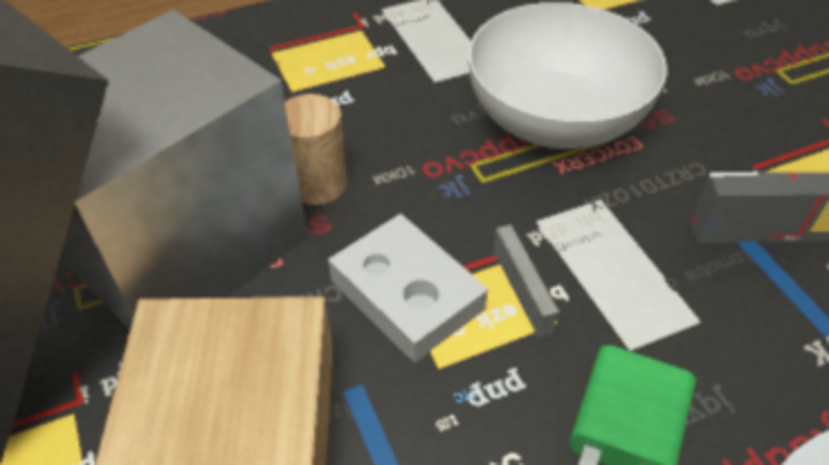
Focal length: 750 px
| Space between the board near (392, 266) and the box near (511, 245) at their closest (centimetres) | 1.6 cm |
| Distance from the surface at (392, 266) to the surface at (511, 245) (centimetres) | 5.6 cm |
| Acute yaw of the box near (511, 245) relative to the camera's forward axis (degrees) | 18 deg |
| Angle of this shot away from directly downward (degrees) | 42 deg |
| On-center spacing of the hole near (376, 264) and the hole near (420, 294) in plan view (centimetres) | 2.7 cm |
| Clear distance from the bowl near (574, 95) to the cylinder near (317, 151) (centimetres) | 7.6 cm |
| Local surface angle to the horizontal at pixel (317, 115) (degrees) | 0 deg |
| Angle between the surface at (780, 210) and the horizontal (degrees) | 90 deg |
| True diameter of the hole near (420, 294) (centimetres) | 1.6 cm |
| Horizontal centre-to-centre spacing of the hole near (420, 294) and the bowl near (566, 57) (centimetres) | 16.1 cm |
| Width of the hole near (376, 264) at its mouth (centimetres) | 1.3 cm |
